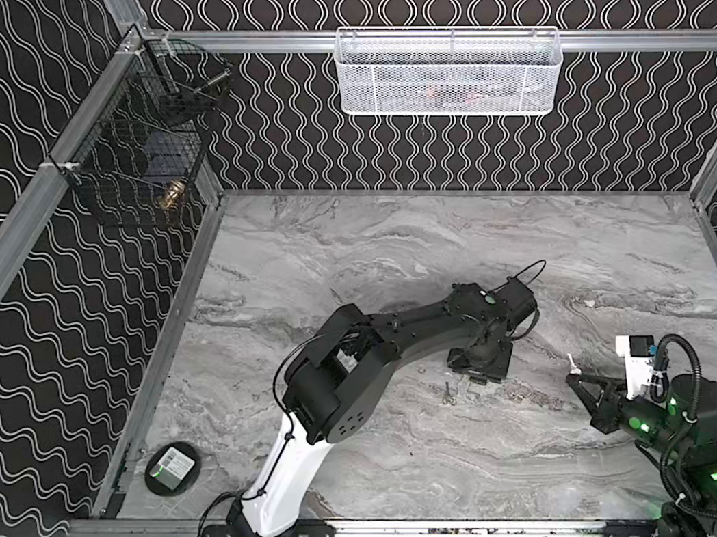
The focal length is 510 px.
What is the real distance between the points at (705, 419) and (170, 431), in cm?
82.9
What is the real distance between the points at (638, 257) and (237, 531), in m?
0.91
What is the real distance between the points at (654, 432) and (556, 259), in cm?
47.4
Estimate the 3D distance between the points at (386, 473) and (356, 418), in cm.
34.0
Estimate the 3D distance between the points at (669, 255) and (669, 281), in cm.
7.2
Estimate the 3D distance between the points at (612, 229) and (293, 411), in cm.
85.3
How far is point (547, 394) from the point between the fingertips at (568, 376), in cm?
12.1
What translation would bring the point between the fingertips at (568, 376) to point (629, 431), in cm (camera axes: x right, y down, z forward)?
6.1, 5.4, -9.2
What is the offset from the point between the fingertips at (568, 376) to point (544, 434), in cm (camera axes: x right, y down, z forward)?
-2.6, 11.5, 6.0
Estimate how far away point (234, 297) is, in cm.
104.3
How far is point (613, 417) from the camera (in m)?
0.72
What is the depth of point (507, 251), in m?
1.13
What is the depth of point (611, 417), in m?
0.71
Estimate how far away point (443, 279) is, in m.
1.08
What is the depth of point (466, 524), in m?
0.79
